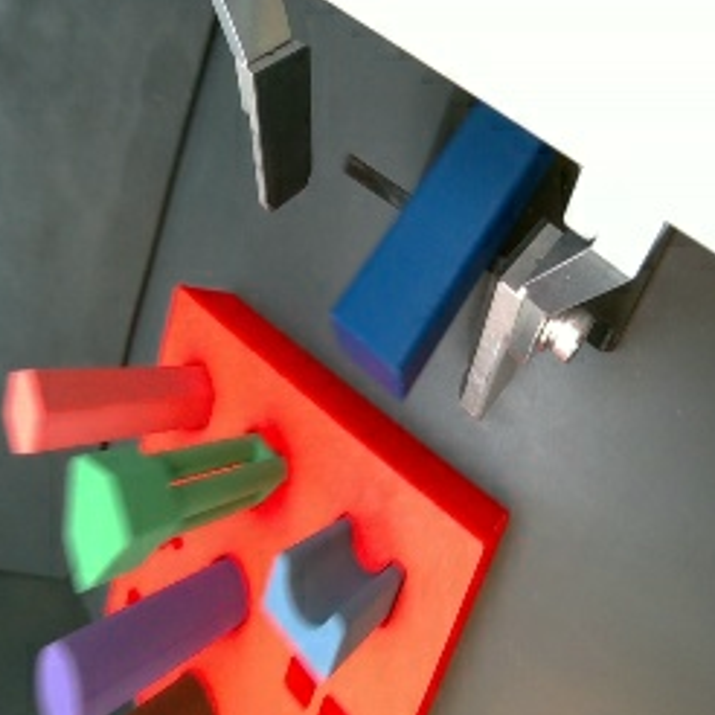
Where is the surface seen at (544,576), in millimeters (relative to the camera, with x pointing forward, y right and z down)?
(233, 96, 84)

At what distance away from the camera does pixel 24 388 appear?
209mm

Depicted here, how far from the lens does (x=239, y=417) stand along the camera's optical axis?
27.6cm

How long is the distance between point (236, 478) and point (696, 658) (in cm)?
21.7

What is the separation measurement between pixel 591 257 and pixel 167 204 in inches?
14.58

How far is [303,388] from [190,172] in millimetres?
201

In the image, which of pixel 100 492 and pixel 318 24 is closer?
pixel 100 492

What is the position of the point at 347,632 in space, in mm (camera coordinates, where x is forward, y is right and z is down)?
(181, -4, 83)

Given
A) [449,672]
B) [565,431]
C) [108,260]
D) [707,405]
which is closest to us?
[707,405]

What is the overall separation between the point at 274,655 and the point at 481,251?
20.8 cm

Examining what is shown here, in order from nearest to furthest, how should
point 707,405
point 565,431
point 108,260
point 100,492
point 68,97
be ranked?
1. point 100,492
2. point 707,405
3. point 565,431
4. point 68,97
5. point 108,260

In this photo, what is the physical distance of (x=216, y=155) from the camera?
1.168ft

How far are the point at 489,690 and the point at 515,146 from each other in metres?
0.210

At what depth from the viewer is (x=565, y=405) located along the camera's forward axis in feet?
0.750

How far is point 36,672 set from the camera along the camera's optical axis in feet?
1.332

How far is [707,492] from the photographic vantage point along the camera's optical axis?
0.200m

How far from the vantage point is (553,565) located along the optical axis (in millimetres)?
231

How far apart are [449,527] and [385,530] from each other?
0.033 metres

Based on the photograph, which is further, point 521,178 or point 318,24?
point 318,24

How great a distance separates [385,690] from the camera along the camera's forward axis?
0.226 metres

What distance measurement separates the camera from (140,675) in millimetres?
214

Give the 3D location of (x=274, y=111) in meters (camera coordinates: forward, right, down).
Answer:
(0.126, -0.023, -0.051)
